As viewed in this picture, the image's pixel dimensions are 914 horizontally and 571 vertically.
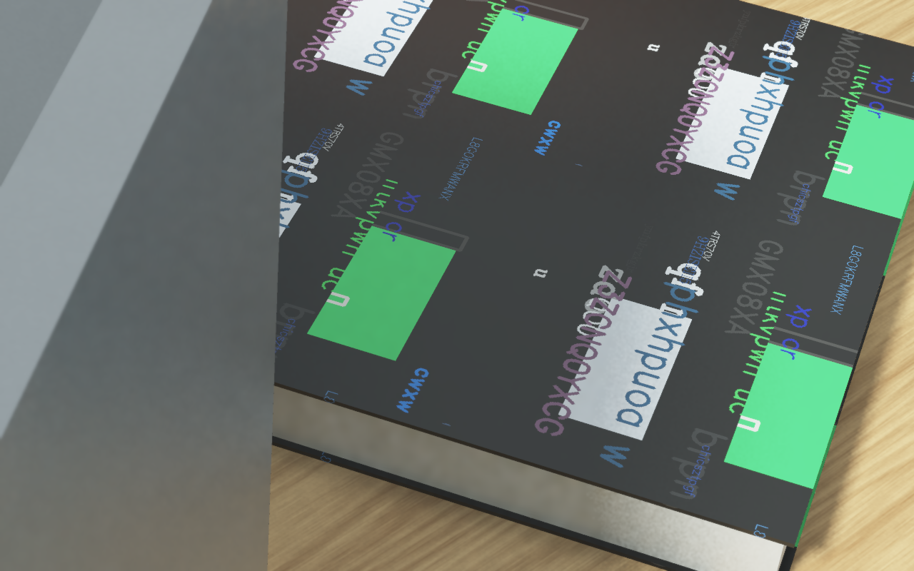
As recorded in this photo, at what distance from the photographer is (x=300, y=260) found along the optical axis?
468 mm

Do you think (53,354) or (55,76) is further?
(55,76)

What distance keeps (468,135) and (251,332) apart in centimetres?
16.7

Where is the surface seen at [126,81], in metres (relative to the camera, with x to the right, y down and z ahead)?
(-0.038, -0.023, 0.261)

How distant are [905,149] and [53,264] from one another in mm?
310

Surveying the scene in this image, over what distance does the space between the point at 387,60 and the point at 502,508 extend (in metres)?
0.12

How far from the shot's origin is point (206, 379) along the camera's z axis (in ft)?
1.03

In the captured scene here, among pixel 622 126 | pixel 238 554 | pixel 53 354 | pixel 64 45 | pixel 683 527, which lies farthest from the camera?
pixel 622 126

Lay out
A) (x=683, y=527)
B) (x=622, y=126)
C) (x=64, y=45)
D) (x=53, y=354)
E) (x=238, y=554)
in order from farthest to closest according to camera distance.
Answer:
(x=622, y=126), (x=683, y=527), (x=238, y=554), (x=64, y=45), (x=53, y=354)

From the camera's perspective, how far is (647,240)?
1.581ft

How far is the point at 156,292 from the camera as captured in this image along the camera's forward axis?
0.28 meters

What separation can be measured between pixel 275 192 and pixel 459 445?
0.359ft

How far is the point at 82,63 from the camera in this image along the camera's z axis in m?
0.26

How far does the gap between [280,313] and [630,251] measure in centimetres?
7.6

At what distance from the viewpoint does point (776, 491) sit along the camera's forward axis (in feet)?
1.42

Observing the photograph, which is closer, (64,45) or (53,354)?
(53,354)

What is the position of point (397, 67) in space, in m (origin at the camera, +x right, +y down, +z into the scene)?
(-0.014, -0.050, 0.519)

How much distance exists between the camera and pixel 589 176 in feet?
1.63

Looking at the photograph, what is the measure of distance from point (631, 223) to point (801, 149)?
4.9cm

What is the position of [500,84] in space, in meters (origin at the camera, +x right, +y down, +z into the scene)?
(0.010, -0.046, 0.518)

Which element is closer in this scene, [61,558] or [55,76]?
[61,558]

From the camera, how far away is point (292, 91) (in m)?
0.51

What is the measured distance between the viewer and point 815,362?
18.03 inches
